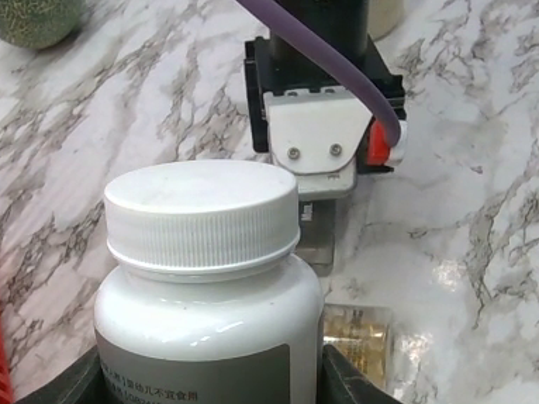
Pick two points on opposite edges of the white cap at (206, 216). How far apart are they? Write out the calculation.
Actual span ≈ 3.5 cm
Endpoints: (107, 224), (297, 210)
Span in pixels = √((297 - 107)² + (224 - 210)²) = 191 px
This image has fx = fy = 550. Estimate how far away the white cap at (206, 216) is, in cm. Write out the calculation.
Distance from the camera = focal length · actual span / span in pixels = 550 · 3.5 / 191 = 10.1 cm
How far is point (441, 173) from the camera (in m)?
0.41
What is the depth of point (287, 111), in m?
0.26
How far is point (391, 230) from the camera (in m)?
0.40
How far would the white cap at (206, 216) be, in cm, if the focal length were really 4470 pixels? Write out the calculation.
Distance from the camera = focal length · actual span / span in pixels = 4470 · 3.5 / 191 = 81.9 cm
